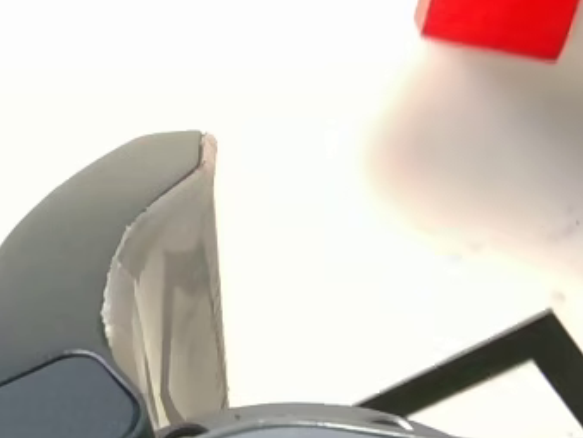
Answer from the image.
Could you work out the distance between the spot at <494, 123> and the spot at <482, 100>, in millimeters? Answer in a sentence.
The spot at <494, 123> and the spot at <482, 100> sit about 10 mm from each other.
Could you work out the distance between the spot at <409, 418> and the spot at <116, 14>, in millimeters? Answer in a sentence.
The spot at <409, 418> and the spot at <116, 14> sit about 215 mm from each other.
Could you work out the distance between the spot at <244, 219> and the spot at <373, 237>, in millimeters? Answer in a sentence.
The spot at <244, 219> and the spot at <373, 237> sit about 53 mm from each other.
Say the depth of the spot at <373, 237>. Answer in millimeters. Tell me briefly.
The depth of the spot at <373, 237> is 278 mm.
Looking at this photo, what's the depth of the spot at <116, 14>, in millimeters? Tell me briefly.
The camera depth at the spot at <116, 14> is 252 mm.
